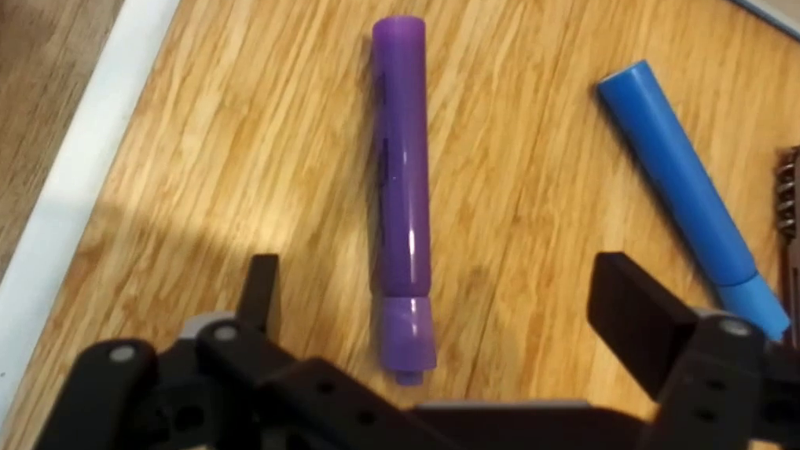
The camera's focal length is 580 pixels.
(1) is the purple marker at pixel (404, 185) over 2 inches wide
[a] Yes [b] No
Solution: [b] No
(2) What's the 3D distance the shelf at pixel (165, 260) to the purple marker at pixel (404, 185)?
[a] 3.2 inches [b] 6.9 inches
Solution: [a] 3.2 inches
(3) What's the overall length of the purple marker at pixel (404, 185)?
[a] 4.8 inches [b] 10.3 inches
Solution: [a] 4.8 inches
